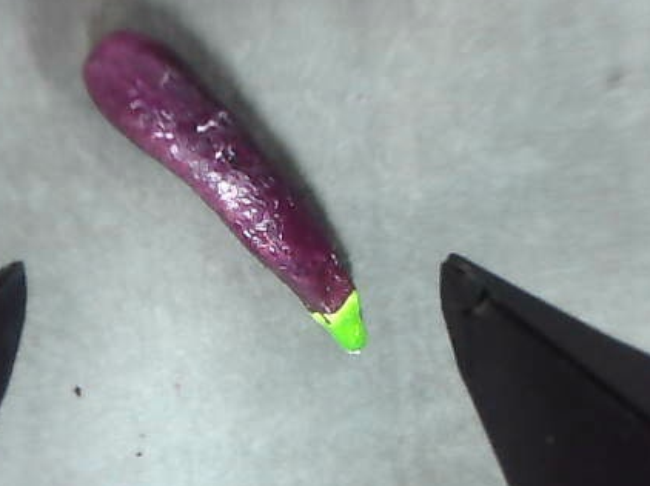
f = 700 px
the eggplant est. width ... 3 cm
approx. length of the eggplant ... 15 cm
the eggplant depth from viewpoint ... 27 cm
